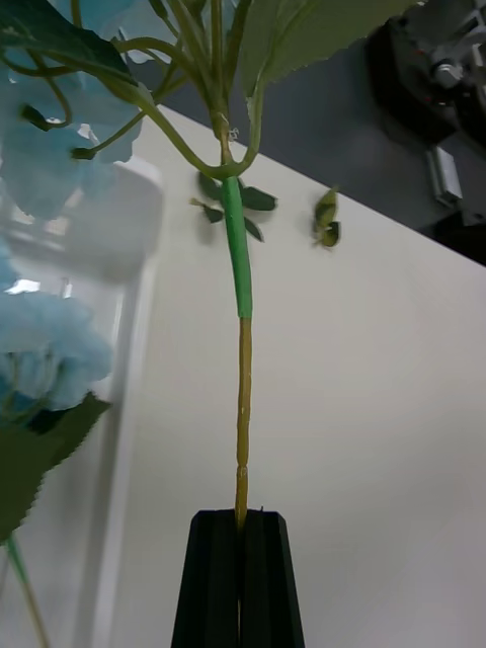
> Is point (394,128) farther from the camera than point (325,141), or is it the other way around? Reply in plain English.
Looks like point (394,128).
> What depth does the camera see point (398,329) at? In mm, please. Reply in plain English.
I'd say 632 millimeters.
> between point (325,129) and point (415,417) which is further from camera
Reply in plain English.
Point (325,129) is further away.
